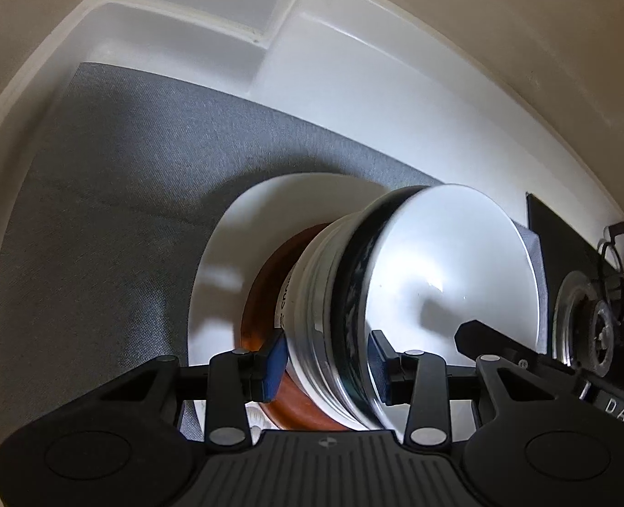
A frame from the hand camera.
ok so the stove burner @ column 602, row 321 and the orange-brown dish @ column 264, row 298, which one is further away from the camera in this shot the stove burner
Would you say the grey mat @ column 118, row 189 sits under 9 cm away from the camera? nope
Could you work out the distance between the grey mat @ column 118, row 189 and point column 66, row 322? 8.8 cm
